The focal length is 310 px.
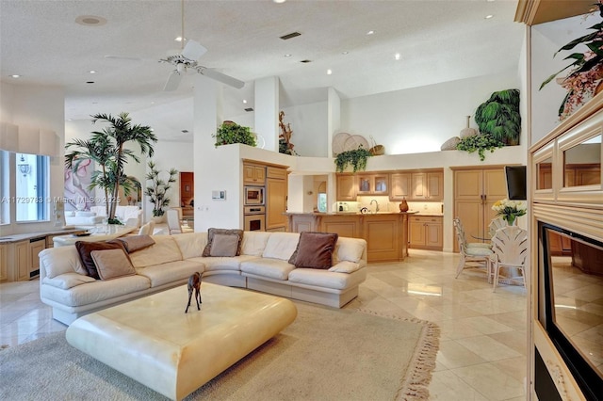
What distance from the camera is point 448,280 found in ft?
16.8

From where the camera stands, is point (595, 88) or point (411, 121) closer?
point (595, 88)

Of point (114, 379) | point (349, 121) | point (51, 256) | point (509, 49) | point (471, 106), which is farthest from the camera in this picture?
point (349, 121)

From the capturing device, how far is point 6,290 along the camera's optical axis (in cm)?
460

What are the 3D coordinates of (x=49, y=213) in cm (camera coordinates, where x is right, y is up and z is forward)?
(-496, -25, 619)

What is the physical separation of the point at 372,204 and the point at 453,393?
22.5 ft

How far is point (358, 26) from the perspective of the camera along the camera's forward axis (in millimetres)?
5199

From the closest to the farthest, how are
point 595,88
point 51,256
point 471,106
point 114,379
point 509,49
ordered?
1. point 595,88
2. point 114,379
3. point 51,256
4. point 509,49
5. point 471,106

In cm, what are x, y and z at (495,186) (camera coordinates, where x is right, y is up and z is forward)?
(449, 32, 728)

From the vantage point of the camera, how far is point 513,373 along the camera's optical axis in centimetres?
248

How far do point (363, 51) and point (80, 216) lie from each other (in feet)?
32.6

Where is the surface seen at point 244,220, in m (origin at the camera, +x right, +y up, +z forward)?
(-1.19, -0.42, 6.56)

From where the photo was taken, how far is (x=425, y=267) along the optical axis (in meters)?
6.08

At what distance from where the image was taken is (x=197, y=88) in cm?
710

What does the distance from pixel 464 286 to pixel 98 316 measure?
4.75 metres

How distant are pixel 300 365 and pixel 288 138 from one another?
7.30 meters

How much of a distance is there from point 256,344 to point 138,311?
1076 millimetres

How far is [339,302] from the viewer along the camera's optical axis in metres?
3.86

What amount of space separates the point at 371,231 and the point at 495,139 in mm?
3609

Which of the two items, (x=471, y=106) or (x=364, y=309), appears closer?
(x=364, y=309)

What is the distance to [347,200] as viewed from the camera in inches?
360

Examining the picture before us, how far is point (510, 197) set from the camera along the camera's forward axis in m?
2.41
